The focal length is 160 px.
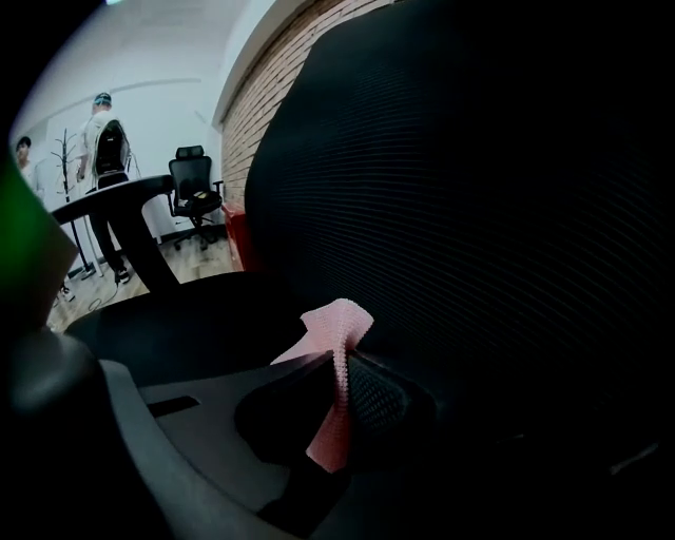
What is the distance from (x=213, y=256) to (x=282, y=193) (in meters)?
1.595

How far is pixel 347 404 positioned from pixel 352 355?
3.9cm

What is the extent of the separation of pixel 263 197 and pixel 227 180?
5.753 ft

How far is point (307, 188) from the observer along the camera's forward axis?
0.116 metres

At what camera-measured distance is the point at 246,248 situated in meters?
0.395

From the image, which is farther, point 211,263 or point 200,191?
point 200,191

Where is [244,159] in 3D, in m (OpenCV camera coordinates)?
(-0.599, -0.703, 0.797)

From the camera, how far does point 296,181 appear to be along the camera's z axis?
0.123 metres

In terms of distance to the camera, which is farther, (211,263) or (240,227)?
(211,263)

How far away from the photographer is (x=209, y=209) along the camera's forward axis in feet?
4.418

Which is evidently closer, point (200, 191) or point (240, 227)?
point (240, 227)

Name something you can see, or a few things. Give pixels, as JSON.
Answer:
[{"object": "person", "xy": [107, 159]}, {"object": "backrest", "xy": [475, 210]}, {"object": "cloth", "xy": [334, 338]}]

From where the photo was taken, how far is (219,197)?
144.5cm

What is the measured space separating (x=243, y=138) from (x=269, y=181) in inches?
44.19

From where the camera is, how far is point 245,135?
0.728 meters

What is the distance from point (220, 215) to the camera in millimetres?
1788

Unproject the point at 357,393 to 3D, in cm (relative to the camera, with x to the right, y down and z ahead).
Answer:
(1.2, 8.0, 8.7)

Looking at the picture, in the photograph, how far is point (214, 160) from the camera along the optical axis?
1.439 m
